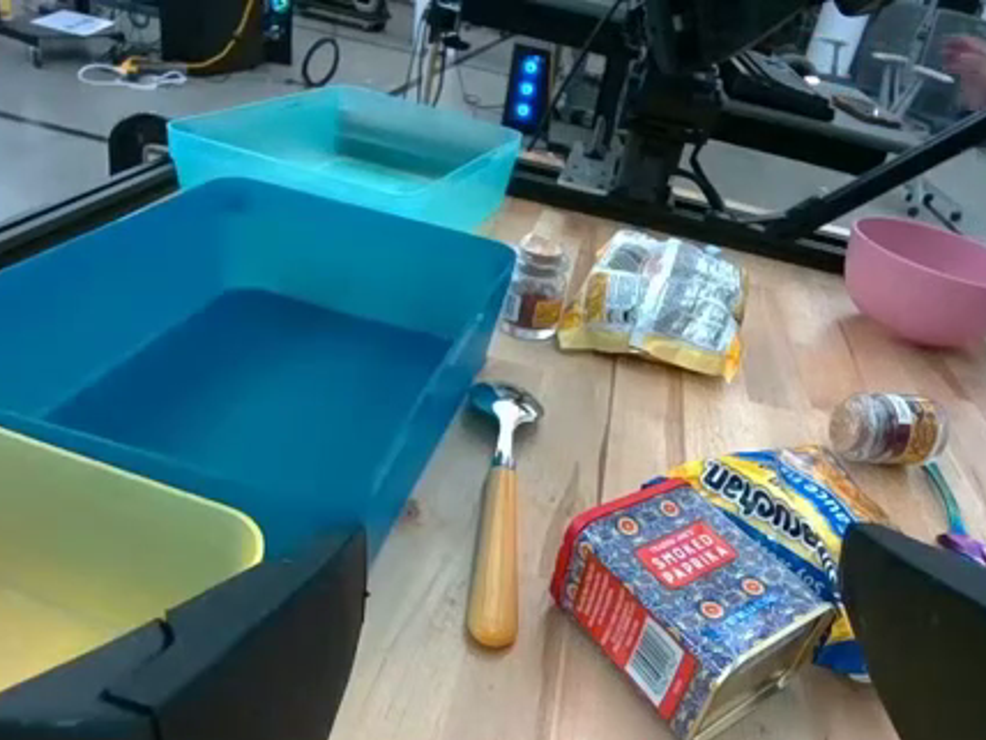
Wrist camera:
from the camera's view, the jar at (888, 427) is, relative to the blue bin at (385, 153), on the right.
the on-screen vertical direction for getting the blue bin at (385, 153) to the jar is down
Along the camera's depth axis, the blue bin at (385, 153) relative to the jar is farther.
